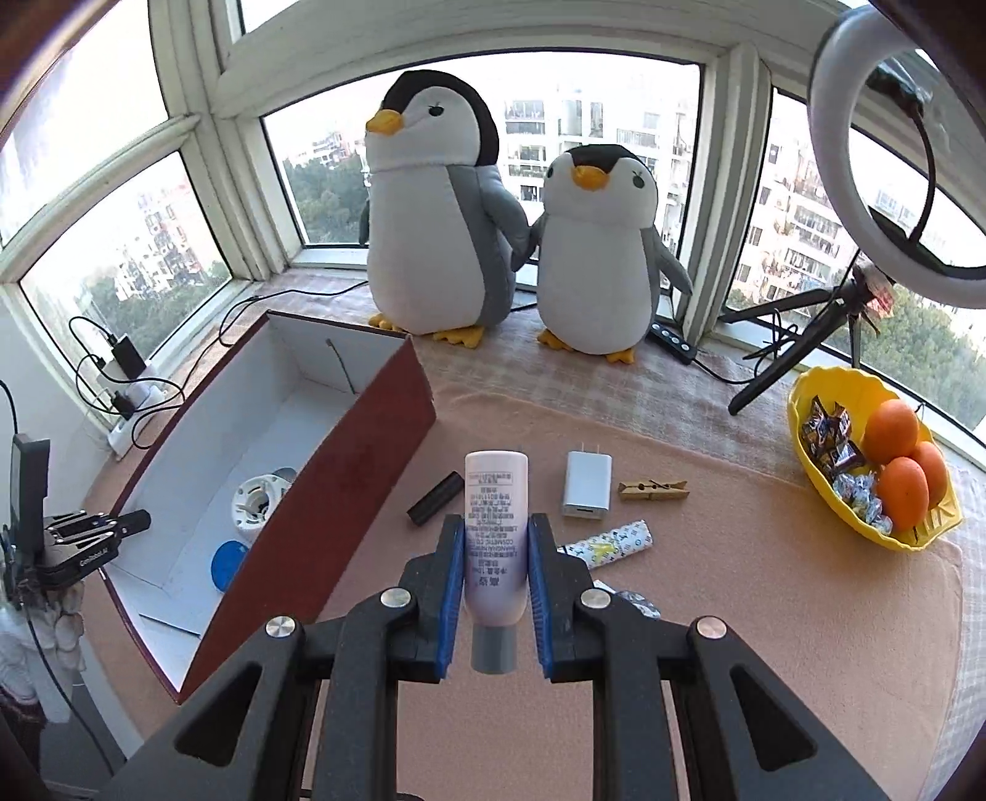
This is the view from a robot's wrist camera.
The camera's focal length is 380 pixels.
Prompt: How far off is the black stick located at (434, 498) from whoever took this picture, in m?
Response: 0.294 m

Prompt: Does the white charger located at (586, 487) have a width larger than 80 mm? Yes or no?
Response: No

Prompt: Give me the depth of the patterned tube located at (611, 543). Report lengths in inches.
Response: 10.3 in

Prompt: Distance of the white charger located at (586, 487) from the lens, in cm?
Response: 28.0 cm

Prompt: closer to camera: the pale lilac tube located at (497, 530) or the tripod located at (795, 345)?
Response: The pale lilac tube

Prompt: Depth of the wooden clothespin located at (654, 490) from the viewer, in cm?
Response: 28.4 cm

